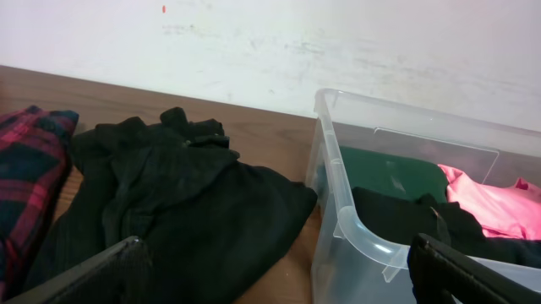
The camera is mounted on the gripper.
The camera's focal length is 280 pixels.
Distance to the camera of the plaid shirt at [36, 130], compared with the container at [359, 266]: farther.
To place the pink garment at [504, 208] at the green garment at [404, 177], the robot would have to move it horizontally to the left in the image.
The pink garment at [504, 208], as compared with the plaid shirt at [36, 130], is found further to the right in the image.
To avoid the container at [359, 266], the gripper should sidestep left.
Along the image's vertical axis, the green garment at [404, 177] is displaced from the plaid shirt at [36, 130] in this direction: down.
